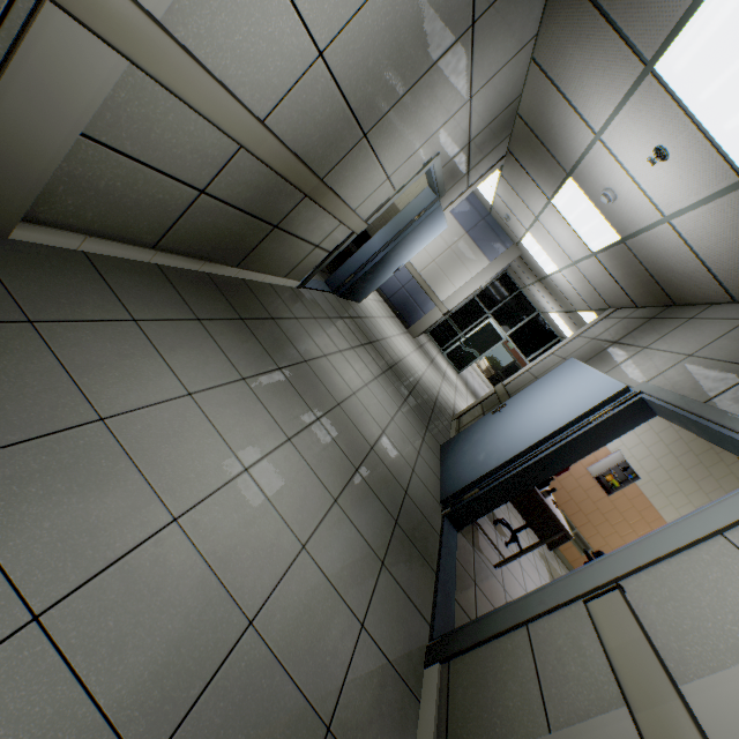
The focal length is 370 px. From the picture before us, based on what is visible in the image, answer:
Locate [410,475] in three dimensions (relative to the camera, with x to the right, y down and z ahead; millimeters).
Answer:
(408, 1053, 3682)

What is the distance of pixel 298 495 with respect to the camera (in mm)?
2145

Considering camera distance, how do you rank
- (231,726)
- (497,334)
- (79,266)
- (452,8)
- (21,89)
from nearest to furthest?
(231,726) → (21,89) → (79,266) → (452,8) → (497,334)

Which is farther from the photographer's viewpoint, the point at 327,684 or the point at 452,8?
the point at 452,8

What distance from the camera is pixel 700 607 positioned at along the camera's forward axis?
142 centimetres

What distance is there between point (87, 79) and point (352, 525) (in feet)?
8.18

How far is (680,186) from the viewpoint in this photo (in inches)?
118

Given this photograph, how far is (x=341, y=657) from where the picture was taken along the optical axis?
1678mm

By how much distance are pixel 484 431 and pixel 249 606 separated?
355cm

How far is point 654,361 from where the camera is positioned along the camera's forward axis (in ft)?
11.5

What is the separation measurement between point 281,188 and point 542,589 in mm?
3058

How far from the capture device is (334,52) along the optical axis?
2.01 metres

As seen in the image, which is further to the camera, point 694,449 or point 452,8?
point 694,449

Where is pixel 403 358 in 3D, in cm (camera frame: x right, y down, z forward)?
(65, -21, 705)

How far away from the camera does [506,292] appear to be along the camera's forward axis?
12141 millimetres

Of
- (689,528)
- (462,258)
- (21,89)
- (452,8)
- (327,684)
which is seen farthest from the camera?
(462,258)

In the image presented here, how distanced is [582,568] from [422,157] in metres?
3.80

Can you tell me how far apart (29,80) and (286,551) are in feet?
6.88

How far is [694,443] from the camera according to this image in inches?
238

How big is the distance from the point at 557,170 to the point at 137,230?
469 cm

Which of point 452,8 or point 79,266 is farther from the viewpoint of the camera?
point 452,8

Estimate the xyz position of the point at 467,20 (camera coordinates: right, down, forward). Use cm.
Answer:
(66, -236, 249)

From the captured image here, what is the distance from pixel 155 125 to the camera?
5.58 ft
